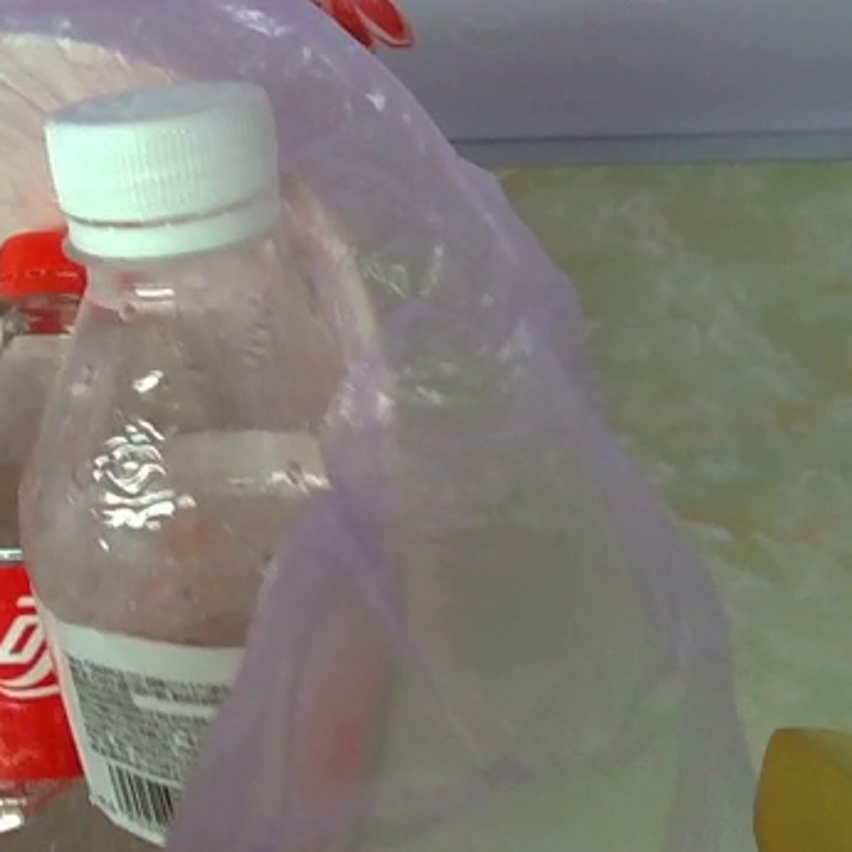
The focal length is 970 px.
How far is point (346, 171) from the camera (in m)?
0.142
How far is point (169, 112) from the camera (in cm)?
13.0
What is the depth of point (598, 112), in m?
0.549
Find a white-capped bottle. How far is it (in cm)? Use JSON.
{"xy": [161, 485], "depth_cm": 14.1}
